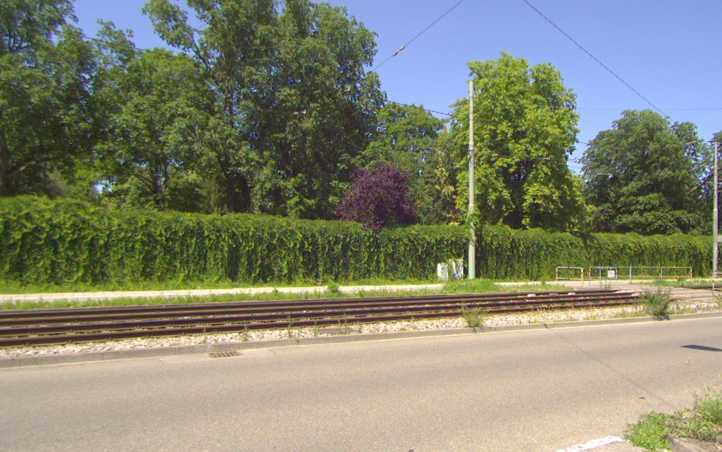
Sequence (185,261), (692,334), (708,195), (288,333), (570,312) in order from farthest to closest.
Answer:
(708,195) → (185,261) → (570,312) → (692,334) → (288,333)

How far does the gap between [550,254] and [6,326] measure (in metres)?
27.9

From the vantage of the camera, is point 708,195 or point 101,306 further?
point 708,195

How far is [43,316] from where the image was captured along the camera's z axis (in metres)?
11.2

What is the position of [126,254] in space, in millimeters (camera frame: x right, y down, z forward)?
(-8685, 1041, 18858)

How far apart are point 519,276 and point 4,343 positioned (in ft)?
84.0

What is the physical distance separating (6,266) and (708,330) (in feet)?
66.5

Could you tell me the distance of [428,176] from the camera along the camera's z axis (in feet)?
148

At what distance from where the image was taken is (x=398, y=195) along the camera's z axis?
26.1 m

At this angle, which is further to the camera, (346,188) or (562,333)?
(346,188)

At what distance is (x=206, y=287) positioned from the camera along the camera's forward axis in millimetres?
18836

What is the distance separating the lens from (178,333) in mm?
9433

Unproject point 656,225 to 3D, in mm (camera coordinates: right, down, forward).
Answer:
(25359, -58, 42380)

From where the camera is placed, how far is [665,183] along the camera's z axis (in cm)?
4372

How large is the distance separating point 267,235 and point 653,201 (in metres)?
35.7

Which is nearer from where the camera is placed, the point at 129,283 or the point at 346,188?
the point at 129,283

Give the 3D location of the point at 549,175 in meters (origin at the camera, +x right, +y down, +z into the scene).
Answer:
(11.88, -3.04, 31.50)

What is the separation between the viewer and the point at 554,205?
3361cm

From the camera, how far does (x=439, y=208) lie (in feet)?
147

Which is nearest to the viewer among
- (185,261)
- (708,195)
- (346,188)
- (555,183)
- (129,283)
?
(129,283)

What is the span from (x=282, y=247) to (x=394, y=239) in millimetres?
5858

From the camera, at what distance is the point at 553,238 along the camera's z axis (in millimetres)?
30817

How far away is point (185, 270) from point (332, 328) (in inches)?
489
